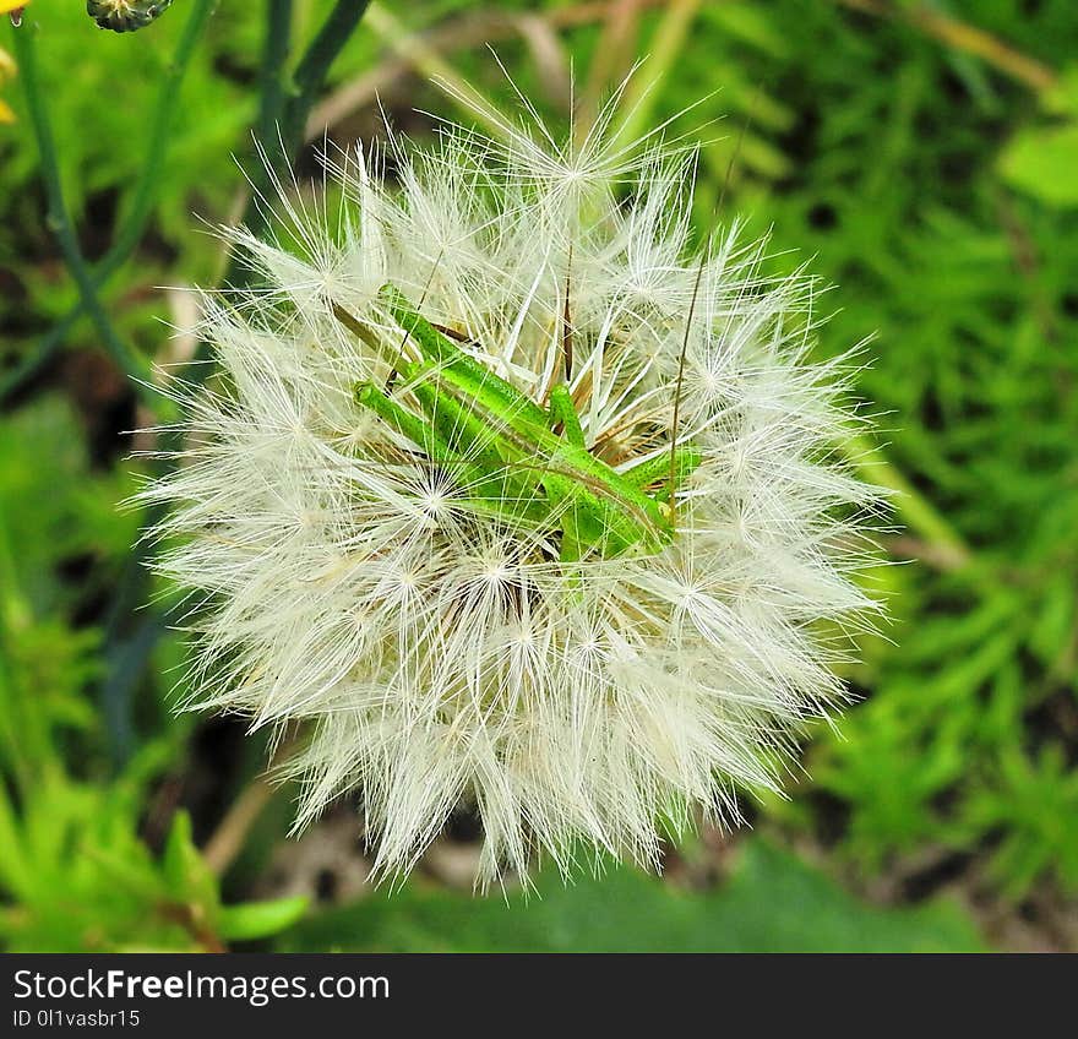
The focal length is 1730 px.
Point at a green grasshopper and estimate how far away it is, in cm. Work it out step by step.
Pixel: (521, 446)
Endpoints: (333, 310), (668, 542)
Apparent span = sqrt((668 - 333)**2 + (542 - 310)**2) = 407 px
Real span ~ 2.6 cm
Depth = focal length * real span / apparent span = 1730 * 2.6 / 407 = 11.1 cm
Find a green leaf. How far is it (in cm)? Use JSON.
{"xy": [260, 918], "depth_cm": 13.3}
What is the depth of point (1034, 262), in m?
0.20
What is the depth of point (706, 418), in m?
0.12
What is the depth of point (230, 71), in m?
0.20
